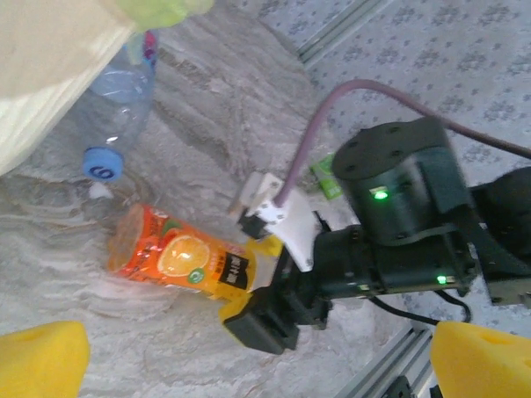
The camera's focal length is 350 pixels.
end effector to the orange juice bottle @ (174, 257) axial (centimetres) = 16.7
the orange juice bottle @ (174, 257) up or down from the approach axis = down
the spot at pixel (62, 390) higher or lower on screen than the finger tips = lower
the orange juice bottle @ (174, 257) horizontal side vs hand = left
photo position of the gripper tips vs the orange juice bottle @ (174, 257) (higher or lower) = lower
